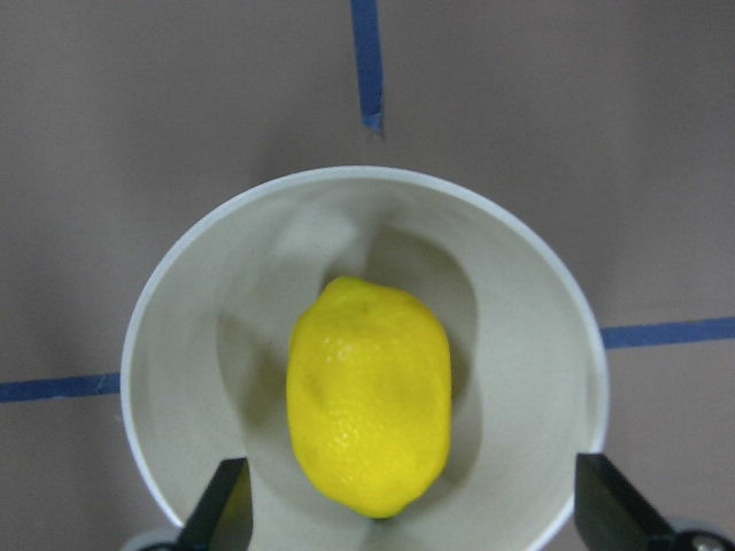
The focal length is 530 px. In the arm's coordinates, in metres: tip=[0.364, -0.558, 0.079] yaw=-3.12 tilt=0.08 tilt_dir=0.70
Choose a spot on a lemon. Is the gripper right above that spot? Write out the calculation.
Lemon: pixel (369, 379)
Where the gripper would land: (408, 444)
Offset right in the picture ≈ -0.012 m
Offset up in the picture ≈ 0.022 m
Picture right, in the arm's axes = (cos(yaw), sin(yaw)) = (cos(-3.12), sin(-3.12)) = (-1.000, -0.022)
Picture up, in the arm's axes = (-sin(yaw), cos(yaw)) = (0.022, -1.000)
Move = offset right × picture right + offset up × picture up = -0.012 × (-1.000, -0.022) + 0.022 × (0.022, -1.000) = (0.012, -0.022) m
Goal = tip + move = (0.364, -0.558) + (0.012, -0.022) = (0.376, -0.580) m
Distance to move = √(0.012² + (-0.022)²) = 0.025 m
Lined up (within 0.02 m)? 0.025 ≥ 0.02, so no
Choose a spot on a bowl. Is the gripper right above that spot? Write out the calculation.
Bowl: pixel (221, 304)
Where the gripper would land: (408, 444)
Offset right in the picture ≈ -0.069 m
Offset up in the picture ≈ 0.042 m
Picture right, in the arm's axes = (cos(yaw), sin(yaw)) = (cos(-3.12), sin(-3.12)) = (-1.000, -0.022)
Picture up, in the arm's axes = (-sin(yaw), cos(yaw)) = (0.022, -1.000)
Move = offset right × picture right + offset up × picture up = -0.069 × (-1.000, -0.022) + 0.042 × (0.022, -1.000) = (0.070, -0.040) m
Goal = tip + move = (0.364, -0.558) + (0.070, -0.040) = (0.434, -0.598) m
Distance to move = √(0.070² + (-0.040)²) = 0.081 m
Lined up (within 0.02 m)? 0.081 ≥ 0.02, so no
